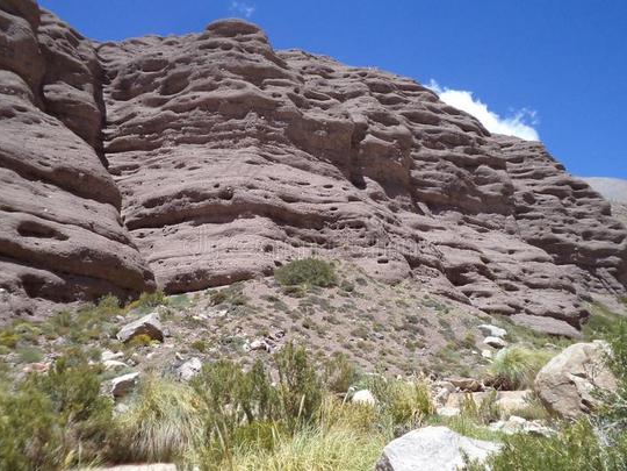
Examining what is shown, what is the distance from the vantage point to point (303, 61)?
4700cm

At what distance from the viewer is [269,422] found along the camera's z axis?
681 centimetres

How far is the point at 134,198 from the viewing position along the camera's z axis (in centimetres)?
2793

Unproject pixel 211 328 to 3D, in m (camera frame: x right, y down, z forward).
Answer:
(-3.37, 3.08, 17.15)

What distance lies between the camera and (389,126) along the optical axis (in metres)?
42.1

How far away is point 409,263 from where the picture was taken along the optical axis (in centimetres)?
2900

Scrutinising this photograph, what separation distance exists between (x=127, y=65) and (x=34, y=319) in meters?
27.1

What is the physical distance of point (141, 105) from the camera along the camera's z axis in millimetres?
34724

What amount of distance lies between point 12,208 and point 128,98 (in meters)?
19.6

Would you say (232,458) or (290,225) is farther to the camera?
(290,225)

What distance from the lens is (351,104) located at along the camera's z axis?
141 feet

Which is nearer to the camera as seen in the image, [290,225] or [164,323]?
[164,323]

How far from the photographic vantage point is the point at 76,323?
16.6m

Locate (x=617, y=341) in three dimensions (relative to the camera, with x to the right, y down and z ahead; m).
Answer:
(3.13, 1.09, 5.34)

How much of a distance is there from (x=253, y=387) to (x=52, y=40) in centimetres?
3321

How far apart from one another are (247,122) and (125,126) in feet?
26.8

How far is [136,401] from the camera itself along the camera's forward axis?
8.01m

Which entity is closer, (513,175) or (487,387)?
(487,387)

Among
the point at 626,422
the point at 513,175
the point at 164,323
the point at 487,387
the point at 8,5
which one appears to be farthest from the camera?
the point at 513,175

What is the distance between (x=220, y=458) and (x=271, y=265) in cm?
1715

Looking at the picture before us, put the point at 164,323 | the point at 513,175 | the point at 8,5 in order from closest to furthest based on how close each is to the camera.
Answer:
1. the point at 164,323
2. the point at 8,5
3. the point at 513,175

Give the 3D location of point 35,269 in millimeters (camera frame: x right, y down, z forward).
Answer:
(-9811, 1187, 18244)

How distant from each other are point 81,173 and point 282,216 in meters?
9.89
